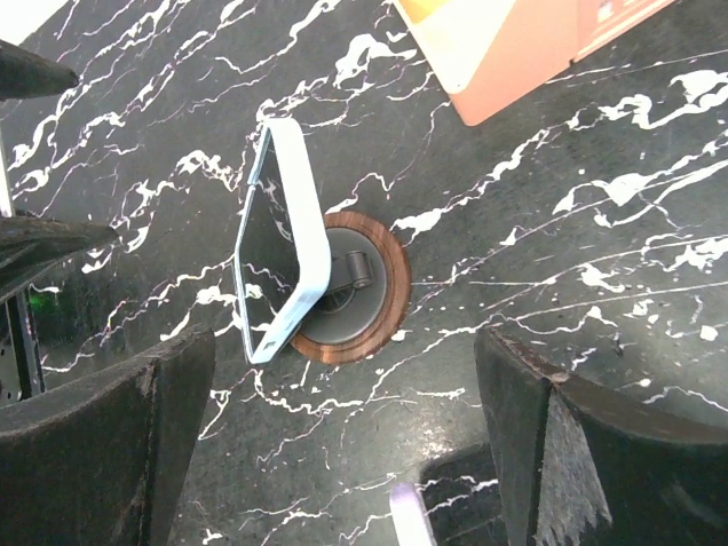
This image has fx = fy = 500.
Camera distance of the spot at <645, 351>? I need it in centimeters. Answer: about 23.7cm
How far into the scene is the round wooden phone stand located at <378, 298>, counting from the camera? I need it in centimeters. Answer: about 28.8cm
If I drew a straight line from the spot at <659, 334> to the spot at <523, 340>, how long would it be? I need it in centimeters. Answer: about 6.4cm
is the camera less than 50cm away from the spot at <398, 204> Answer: yep
